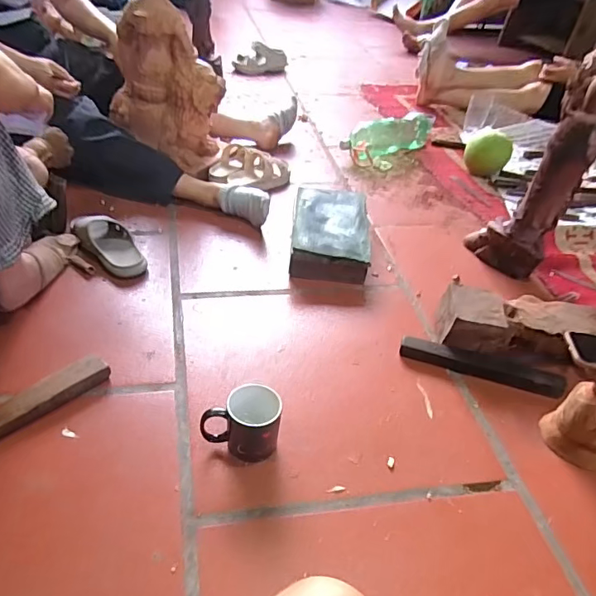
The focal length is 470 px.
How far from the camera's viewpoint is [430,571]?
23.56 inches

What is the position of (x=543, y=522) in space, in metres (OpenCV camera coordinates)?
(0.368, 0.341, 0.685)

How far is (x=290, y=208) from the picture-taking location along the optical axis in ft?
4.647

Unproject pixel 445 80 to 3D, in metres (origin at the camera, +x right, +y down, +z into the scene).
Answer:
(0.596, -0.857, 2.197)

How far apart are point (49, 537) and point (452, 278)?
1005 mm

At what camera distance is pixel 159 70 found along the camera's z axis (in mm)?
1427

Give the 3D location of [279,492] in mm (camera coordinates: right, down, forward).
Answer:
(-29, 294, 669)

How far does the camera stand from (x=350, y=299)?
42.10 inches

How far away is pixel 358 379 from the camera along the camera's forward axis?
87.6 centimetres

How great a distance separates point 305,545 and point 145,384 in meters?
0.399

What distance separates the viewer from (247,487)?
67.2 centimetres

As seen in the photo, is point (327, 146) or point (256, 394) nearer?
point (256, 394)

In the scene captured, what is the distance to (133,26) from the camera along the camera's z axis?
1.433m

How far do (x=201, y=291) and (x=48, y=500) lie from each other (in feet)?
1.787

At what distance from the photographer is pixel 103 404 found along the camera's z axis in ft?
2.519

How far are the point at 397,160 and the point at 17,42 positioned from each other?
122.0cm

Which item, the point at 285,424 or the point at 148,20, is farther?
the point at 148,20

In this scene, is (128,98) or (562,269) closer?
(562,269)

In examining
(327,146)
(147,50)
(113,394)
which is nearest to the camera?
(113,394)

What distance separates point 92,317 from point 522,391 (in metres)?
0.845

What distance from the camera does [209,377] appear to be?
846 millimetres

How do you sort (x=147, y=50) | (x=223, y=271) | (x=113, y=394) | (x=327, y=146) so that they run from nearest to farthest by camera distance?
(x=113, y=394), (x=223, y=271), (x=147, y=50), (x=327, y=146)

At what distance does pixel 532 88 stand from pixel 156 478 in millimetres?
2300
